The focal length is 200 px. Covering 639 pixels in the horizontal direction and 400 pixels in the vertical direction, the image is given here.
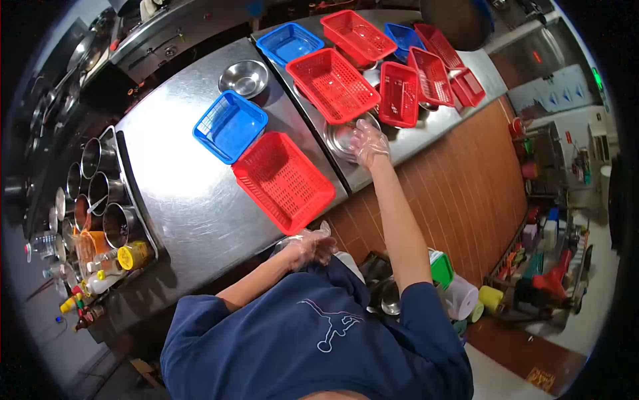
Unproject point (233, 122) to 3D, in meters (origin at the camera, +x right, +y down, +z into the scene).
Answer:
(-0.256, -0.253, 0.563)

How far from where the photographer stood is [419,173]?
1.707 m

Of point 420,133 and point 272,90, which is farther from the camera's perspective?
point 420,133

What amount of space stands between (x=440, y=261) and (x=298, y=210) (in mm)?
1223

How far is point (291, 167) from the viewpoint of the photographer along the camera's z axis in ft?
2.071

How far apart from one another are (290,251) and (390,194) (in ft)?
0.831

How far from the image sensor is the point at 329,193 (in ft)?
1.886

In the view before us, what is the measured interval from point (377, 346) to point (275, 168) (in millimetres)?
544

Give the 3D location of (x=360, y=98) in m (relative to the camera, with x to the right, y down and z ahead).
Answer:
(0.145, -0.343, 0.587)

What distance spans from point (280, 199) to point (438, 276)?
1209 millimetres

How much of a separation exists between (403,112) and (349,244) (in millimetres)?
1065

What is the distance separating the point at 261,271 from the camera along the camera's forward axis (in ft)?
1.417

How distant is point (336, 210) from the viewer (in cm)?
148.5

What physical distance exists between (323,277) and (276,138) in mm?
420

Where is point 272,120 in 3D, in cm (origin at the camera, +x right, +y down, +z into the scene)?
(-14.8, -29.0, 65.4)

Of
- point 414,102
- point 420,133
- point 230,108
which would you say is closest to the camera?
point 230,108

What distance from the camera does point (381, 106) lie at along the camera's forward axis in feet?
1.948

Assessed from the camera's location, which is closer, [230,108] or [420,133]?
[230,108]

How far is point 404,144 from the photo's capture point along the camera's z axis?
0.703 metres

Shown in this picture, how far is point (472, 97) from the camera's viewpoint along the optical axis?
786mm

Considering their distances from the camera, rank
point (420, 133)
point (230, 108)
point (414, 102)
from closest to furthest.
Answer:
point (230, 108)
point (414, 102)
point (420, 133)

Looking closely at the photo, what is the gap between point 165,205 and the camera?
1.845 ft
